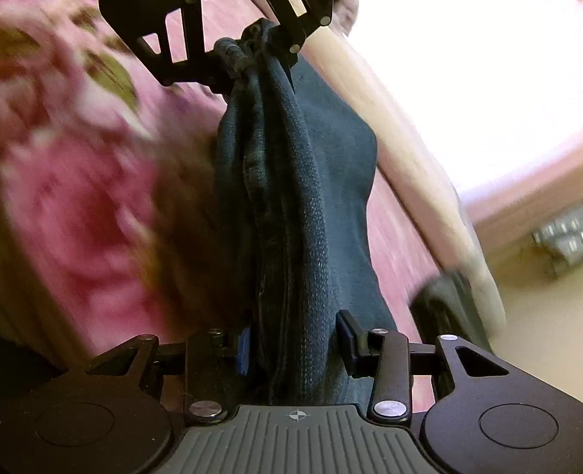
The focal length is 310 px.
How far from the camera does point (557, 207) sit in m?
1.29

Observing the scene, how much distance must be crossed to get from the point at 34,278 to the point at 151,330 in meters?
0.07

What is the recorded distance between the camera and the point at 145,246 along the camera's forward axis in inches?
6.50

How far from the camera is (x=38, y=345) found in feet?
0.33

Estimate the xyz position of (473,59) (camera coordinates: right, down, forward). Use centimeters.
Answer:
(98.6, -96.4, 130.1)

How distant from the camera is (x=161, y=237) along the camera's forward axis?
0.18 metres

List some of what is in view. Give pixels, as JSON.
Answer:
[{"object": "bright window", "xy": [487, 68]}]

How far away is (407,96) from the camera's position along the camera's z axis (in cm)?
155.3

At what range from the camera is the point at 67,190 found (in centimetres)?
13.5

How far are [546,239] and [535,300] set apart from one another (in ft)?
1.39

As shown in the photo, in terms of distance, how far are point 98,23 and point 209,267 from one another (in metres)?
0.24

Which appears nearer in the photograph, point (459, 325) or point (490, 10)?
point (459, 325)

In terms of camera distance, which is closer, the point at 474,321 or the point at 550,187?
the point at 474,321

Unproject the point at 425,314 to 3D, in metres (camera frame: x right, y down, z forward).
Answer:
(0.232, 0.135, 0.501)

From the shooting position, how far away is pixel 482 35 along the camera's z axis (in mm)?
1213

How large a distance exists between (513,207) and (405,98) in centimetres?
86.2

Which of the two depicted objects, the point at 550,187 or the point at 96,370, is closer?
the point at 96,370

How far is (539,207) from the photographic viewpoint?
53.03 inches
